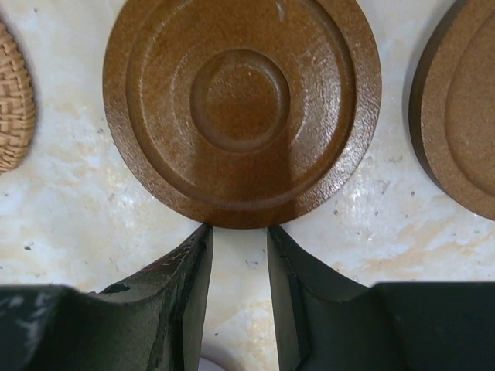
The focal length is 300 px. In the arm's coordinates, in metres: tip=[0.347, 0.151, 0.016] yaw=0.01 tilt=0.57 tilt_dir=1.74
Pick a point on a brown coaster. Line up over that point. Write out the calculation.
Brown coaster: at (243, 103)
Going straight down, the gripper lands at: (240, 226)
Error right in the image ≈ 0.002 m
Error up in the image ≈ 0.060 m
Image right, in the arm's axes = (cos(yaw), sin(yaw)) = (cos(0.01), sin(0.01)) = (1.000, 0.010)
Image up, in the arm's axes = (-sin(yaw), cos(yaw)) = (-0.010, 1.000)
Move = error right · image right + error up · image up = 0.002 · (1.000, 0.010) + 0.060 · (-0.010, 1.000) = (0.001, 0.060) m
Goal = tip + move = (0.347, 0.151) + (0.001, 0.060) = (0.348, 0.211) m
Length of the move = √(0.001² + 0.060²) = 0.060 m
Lined up before moving (within 0.02 m)? 0.060 ≥ 0.02, so no
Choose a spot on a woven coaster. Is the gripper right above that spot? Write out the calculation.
Woven coaster: at (18, 110)
Going straight down, the gripper lands at: (240, 226)
Error right in the image ≈ -0.097 m
Error up in the image ≈ 0.056 m
Image right, in the arm's axes = (cos(yaw), sin(yaw)) = (cos(0.01), sin(0.01)) = (1.000, 0.010)
Image up, in the arm's axes = (-sin(yaw), cos(yaw)) = (-0.010, 1.000)
Move = error right · image right + error up · image up = -0.097 · (1.000, 0.010) + 0.056 · (-0.010, 1.000) = (-0.098, 0.055) m
Goal = tip + move = (0.347, 0.151) + (-0.098, 0.055) = (0.249, 0.206) m
Length of the move = √((-0.098)² + 0.055²) = 0.112 m
Lined up (within 0.02 m)? 0.112 ≥ 0.02, so no
